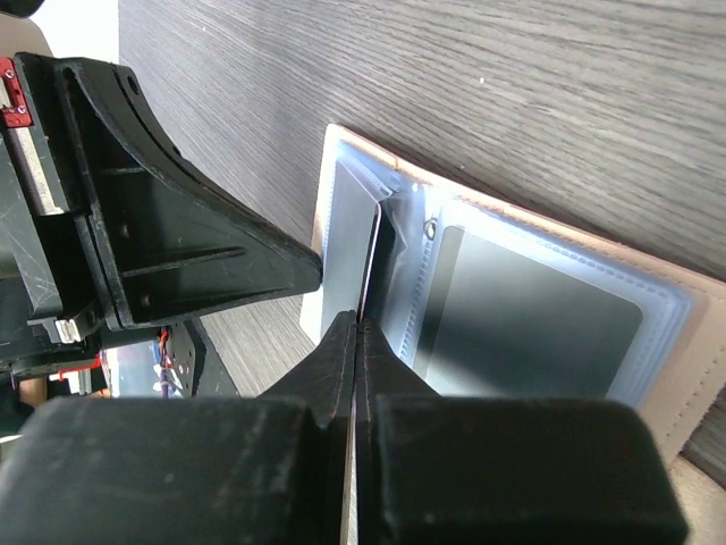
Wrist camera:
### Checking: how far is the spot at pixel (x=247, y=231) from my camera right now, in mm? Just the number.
182

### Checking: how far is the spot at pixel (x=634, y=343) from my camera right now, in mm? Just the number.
99

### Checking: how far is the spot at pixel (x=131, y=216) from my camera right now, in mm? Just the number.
171

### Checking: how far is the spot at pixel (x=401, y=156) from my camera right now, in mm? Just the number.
161

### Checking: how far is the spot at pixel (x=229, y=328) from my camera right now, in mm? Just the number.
323

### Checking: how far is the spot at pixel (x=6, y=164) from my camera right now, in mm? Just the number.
138

